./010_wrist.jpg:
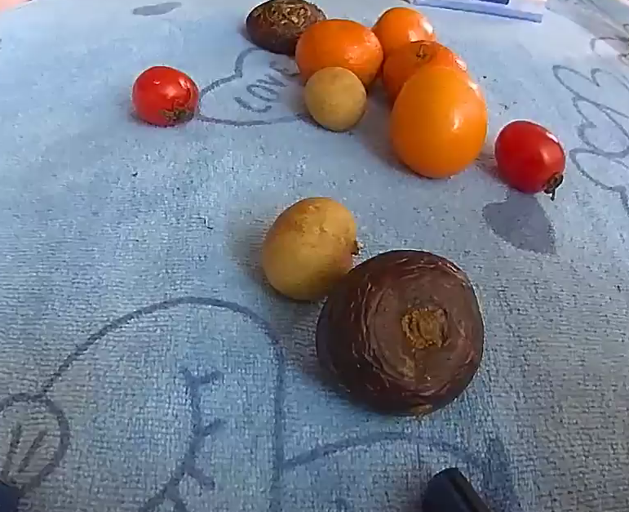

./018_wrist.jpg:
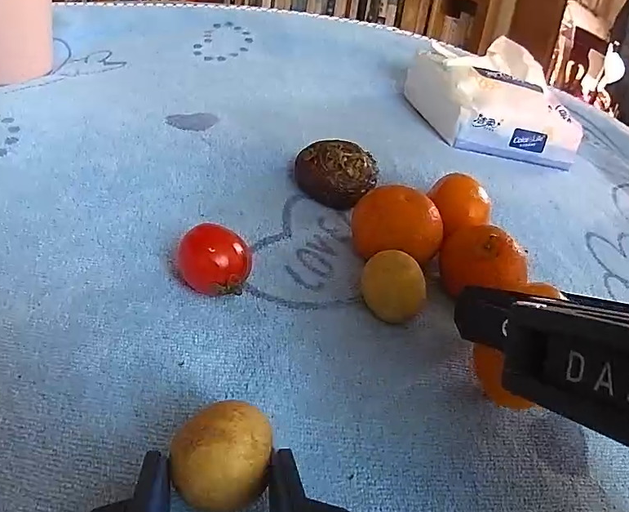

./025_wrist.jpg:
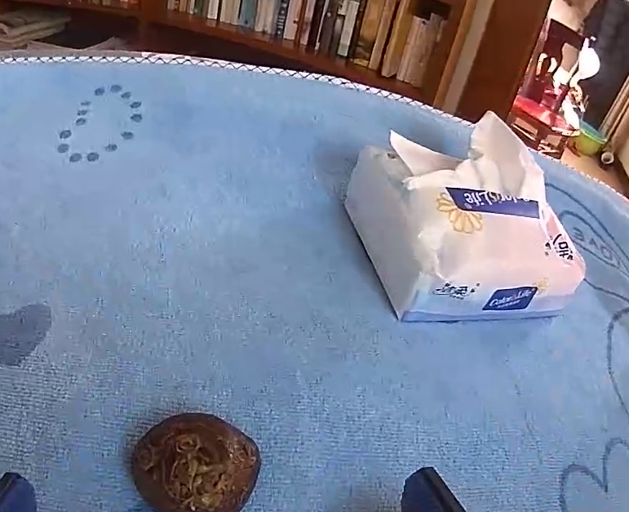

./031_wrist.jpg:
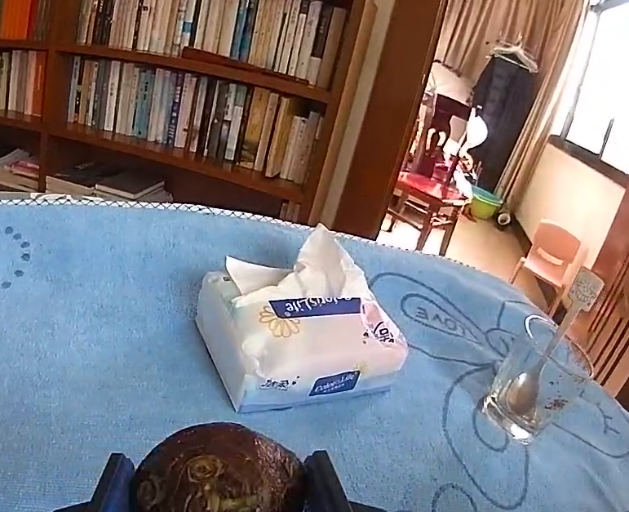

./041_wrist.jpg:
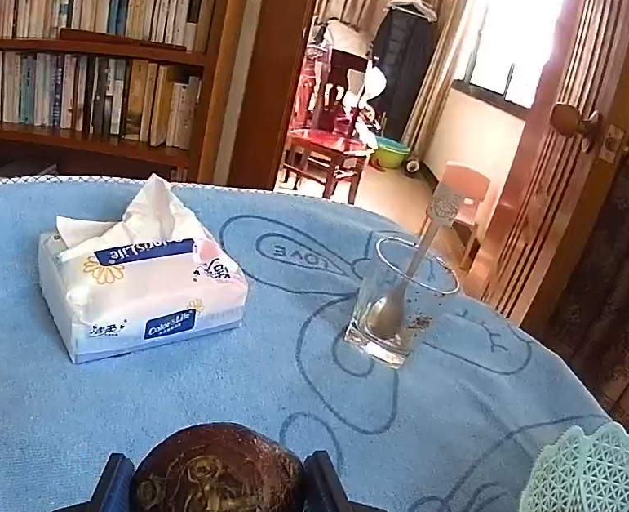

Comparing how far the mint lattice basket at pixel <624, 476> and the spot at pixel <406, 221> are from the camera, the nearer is the mint lattice basket at pixel <624, 476>.
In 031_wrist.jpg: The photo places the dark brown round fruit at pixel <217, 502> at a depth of 94 millimeters.
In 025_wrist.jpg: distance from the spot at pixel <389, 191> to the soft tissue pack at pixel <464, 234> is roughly 44 millimeters
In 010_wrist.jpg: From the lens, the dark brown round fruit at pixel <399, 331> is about 112 millimeters away.
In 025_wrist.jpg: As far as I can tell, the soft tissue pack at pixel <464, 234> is 237 millimeters from the camera.
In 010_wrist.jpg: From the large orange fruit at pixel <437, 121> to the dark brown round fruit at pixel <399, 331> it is 91 millimeters.
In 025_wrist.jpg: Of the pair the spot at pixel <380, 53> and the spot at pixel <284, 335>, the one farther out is the spot at pixel <380, 53>.
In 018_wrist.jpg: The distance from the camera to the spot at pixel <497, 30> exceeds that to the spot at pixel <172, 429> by 1144 millimeters.
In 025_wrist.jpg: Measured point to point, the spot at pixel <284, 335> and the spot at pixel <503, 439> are 112 millimeters apart.
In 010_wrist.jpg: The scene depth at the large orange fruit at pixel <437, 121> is 171 millimeters.
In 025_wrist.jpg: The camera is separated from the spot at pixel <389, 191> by 253 millimeters.
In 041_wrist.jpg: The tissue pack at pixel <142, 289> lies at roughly 292 millimeters from the camera.
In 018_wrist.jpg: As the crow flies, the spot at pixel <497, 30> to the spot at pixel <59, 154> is 1379 millimeters.
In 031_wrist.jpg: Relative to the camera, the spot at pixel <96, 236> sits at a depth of 372 millimeters.
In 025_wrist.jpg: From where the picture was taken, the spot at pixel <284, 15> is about 1189 millimeters away.
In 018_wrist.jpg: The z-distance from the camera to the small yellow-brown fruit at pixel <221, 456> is 103 millimeters.
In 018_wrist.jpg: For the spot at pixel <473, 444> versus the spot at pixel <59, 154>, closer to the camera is the spot at pixel <473, 444>.
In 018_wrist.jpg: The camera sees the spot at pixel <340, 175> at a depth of 237 millimeters.
